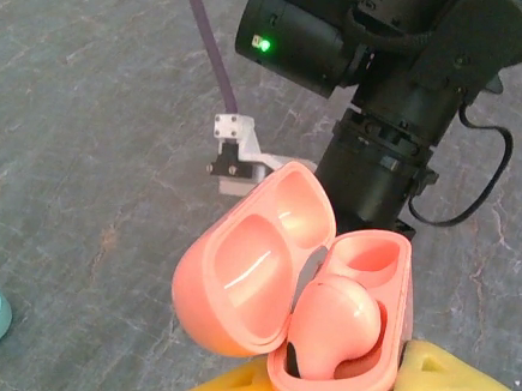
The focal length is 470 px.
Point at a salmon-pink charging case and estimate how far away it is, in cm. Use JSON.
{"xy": [234, 282], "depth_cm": 7.8}
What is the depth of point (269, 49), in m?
0.245
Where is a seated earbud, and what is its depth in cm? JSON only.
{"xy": [336, 316], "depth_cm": 7.2}
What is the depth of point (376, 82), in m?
0.255
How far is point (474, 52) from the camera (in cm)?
19.9
